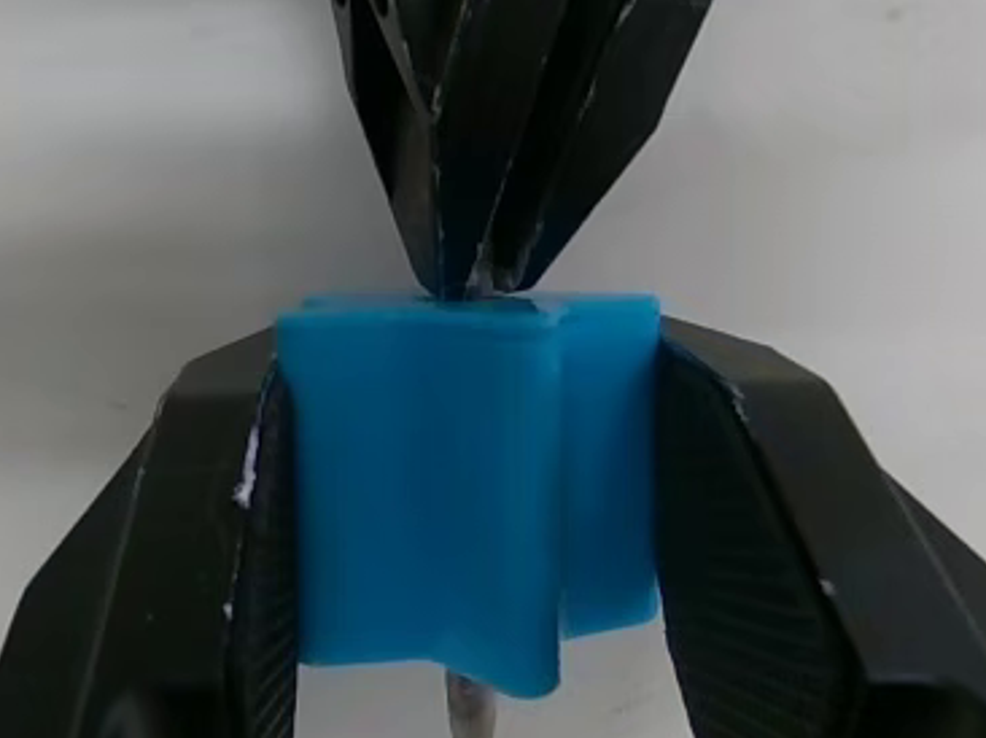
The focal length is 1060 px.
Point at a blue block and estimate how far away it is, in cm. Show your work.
Position in the image: (475, 434)
Endpoints: (468, 303), (468, 674)
Size in the image = 674 − 303 = 371 px
True size ≈ 2.9 cm
Depth = focal length × true size ÷ size in the image = 1060 × 2.9 ÷ 371 = 8.3 cm
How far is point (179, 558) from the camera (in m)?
0.064
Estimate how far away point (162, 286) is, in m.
0.105
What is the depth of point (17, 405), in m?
0.103
